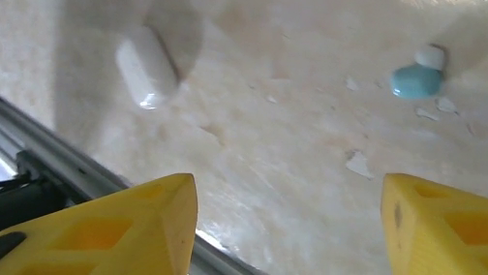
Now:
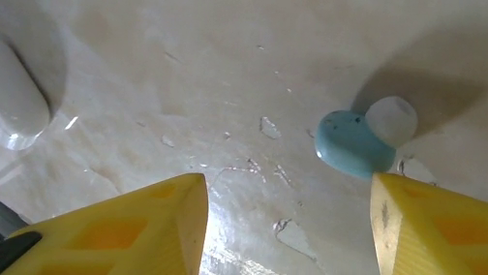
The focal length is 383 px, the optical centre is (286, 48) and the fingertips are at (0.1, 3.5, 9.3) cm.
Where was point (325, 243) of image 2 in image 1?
[381, 165]
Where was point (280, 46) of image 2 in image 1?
[365, 28]
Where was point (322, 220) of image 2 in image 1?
[381, 147]
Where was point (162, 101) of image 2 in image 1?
[273, 69]
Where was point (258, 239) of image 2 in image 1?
[330, 168]
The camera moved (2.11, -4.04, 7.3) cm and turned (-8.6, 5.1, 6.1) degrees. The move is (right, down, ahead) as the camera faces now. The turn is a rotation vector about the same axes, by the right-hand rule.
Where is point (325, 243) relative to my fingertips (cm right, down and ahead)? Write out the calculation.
Same point in image 1: (381, 165)
Lens distortion: small
With the camera's turn undone = (381, 165) rotated by (8.6, -5.1, -6.1) degrees = (351, 95)
Disparity in y = 95 - 243 = -148 px
Pixels from centre = 95 - 48 = 47 px
Depth = (focal length · move down - pixels from centre · move ahead) / disparity = (383 · (-4.04) - 47 · 7.3) / (-148) = (-1547.32 - 343.1) / (-148) = -1890.42 / (-148) = 12.8 cm
Right of the camera = (x - centre x) · depth / focal length = (325 - 286) · 12.8 / 383 = 1.3 cm
Down from the camera = (y - centre y) · depth / focal length = (243 - 48) · 12.8 / 383 = 6.5 cm
Offset = (right, down, depth) - fingertips = (1.3, 6.5, 12.8) - (0.1, 3.5, 9.3) = (1.2, 3.0, 3.5) cm
Between the fingers? no
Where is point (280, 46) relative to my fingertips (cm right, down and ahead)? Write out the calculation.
Same point in image 1: (365, 28)
Lens distortion: small
With the camera's turn undone = (365, 28) rotated by (8.6, -5.1, -6.1) degrees = (326, -36)
Disparity in y = -36 - 46 = -82 px
Pixels from centre = -36 - 48 = -84 px
Depth = (focal length · move down - pixels from centre · move ahead) / disparity = (383 · (-4.04) - (-84) · 7.3) / (-82) = (-1547.32 - (-613.2)) / (-82) = -934.12 / (-82) = 11.4 cm
Right of the camera = (x - centre x) · depth / focal length = (280 - 286) · 11.4 / 383 = -0.2 cm
Down from the camera = (y - centre y) · depth / focal length = (46 - 48) · 11.4 / 383 = -0.1 cm
Offset = (right, down, depth) - fingertips = (-0.2, -0.1, 11.4) - (0.1, 3.5, 9.3) = (-0.3, -3.6, 2.1) cm
Between the fingers? no
